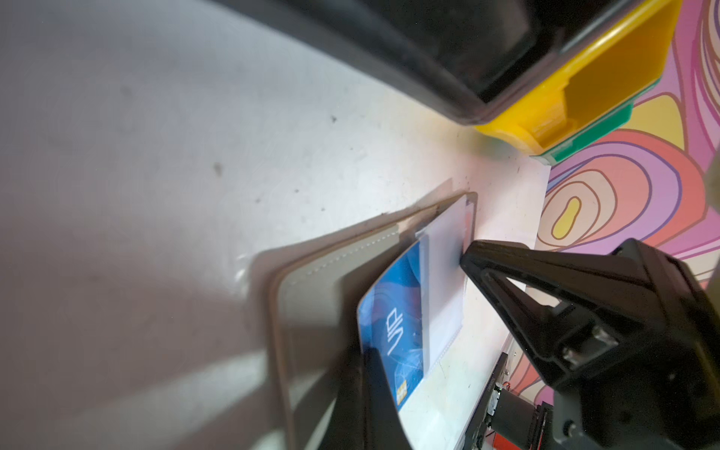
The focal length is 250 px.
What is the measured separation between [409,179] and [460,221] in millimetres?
62

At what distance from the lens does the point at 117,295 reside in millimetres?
46

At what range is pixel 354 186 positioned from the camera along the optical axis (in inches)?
3.35

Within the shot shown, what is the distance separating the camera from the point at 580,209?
1.789ft

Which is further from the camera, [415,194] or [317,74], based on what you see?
[415,194]

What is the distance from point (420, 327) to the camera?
131mm

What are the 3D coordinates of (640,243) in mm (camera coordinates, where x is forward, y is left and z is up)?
(141, -157, -12)

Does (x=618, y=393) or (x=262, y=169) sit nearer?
(x=262, y=169)

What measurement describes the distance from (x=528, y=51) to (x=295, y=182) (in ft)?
0.223

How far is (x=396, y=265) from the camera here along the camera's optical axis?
0.104 m

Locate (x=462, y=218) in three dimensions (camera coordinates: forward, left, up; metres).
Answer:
(0.158, -0.063, 0.002)

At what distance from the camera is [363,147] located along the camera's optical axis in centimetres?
8.4

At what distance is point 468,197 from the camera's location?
0.170 meters

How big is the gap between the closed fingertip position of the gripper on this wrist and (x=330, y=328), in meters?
0.020

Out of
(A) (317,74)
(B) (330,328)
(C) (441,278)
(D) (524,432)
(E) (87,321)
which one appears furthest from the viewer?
(D) (524,432)

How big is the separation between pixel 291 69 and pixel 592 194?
2.258ft

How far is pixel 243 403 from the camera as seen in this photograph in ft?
0.233

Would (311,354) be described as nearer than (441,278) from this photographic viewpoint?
Yes

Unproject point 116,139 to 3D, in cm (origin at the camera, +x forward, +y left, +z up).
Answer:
(4.1, 4.1, 1.3)

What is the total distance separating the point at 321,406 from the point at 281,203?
2.83 inches

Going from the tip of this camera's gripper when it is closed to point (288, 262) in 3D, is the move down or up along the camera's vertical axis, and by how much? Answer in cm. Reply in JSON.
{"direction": "up", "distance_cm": 4.0}

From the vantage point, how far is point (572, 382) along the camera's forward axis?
0.131m

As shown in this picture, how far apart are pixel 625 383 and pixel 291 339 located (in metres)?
0.158

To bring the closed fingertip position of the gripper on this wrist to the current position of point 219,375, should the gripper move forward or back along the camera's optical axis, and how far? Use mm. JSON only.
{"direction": "back", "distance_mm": 30}

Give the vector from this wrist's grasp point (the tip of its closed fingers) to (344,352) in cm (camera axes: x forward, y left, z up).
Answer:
(0.2, 0.6, 0.4)

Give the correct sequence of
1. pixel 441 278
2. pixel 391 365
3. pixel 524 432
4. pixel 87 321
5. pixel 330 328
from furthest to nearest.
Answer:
pixel 524 432 → pixel 441 278 → pixel 391 365 → pixel 330 328 → pixel 87 321

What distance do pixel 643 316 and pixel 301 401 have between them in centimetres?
13.9
